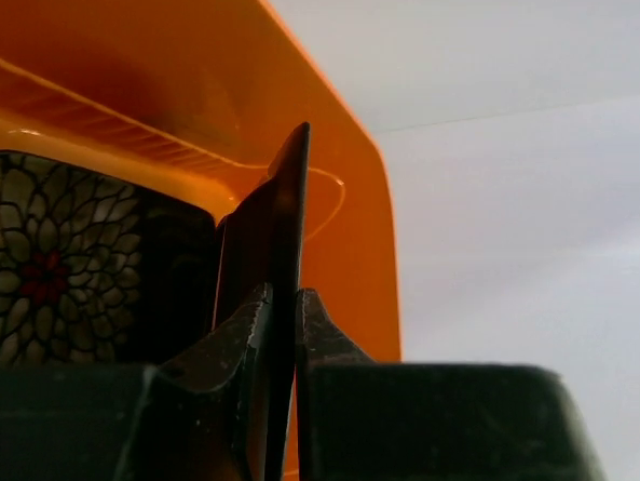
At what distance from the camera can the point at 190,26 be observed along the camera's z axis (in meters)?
0.157

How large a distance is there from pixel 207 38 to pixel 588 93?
70.5 centimetres

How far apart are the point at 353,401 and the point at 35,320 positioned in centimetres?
22.9

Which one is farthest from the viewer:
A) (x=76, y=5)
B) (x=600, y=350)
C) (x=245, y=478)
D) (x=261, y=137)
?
(x=600, y=350)

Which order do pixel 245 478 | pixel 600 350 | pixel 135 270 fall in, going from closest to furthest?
pixel 245 478 < pixel 135 270 < pixel 600 350

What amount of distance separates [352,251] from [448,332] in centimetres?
44.3

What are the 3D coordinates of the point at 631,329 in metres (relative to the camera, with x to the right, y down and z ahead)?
(0.486, 0.138, 0.671)

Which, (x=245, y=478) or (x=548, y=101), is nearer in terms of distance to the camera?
(x=245, y=478)

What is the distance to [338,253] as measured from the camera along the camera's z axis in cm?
39.5

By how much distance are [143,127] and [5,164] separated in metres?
0.071

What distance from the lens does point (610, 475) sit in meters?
0.673

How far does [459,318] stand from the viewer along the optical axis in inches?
29.61

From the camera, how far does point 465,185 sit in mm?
758

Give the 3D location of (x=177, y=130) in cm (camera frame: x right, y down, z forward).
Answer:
(-8.6, -6.6, 25.3)

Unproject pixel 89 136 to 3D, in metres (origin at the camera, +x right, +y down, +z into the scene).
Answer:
(-0.131, -0.059, 0.234)

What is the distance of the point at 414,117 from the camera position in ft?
2.418

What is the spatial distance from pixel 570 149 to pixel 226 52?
0.700 m

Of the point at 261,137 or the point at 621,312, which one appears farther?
the point at 621,312

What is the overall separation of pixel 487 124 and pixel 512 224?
17.9 cm

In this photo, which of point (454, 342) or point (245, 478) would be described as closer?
point (245, 478)

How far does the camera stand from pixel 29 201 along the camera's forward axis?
0.207 meters

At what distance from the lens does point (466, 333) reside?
2.452 ft

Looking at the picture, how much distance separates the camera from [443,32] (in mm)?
478
